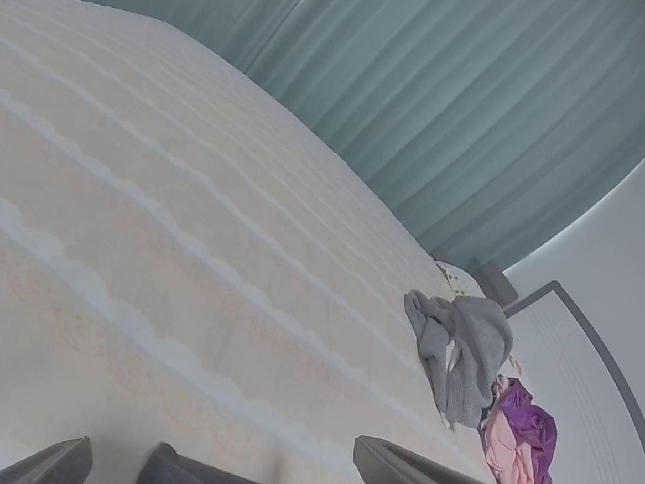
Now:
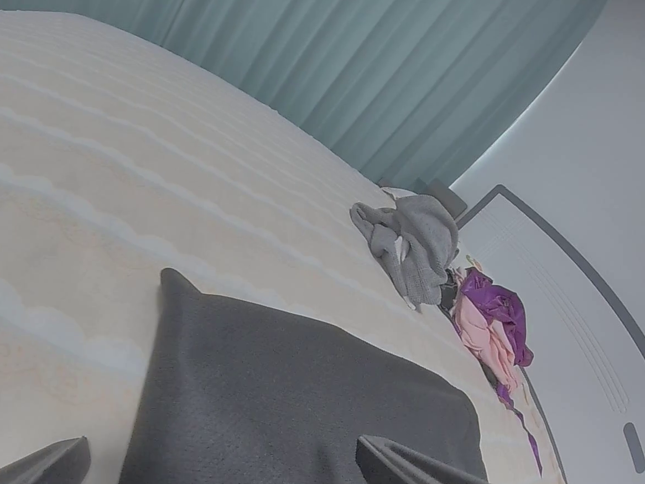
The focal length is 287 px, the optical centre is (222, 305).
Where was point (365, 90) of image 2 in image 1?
[439, 157]
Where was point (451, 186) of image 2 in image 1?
[505, 271]
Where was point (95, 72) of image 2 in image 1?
[167, 93]
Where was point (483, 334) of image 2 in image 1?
[508, 455]
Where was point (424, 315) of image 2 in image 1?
[456, 434]
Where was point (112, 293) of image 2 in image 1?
[106, 429]
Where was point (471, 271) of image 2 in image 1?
[513, 383]
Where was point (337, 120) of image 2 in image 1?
[405, 182]
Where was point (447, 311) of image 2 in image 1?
[479, 422]
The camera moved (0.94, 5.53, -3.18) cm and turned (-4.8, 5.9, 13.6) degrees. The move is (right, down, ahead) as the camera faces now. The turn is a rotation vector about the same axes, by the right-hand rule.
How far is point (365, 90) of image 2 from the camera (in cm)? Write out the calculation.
Same point in image 1: (439, 157)
Lens distortion: too large to triangulate
Depth ≈ 107.8 cm
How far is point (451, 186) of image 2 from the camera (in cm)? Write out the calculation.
Same point in image 1: (505, 271)
Lens distortion: too large to triangulate
Depth ≈ 130.4 cm
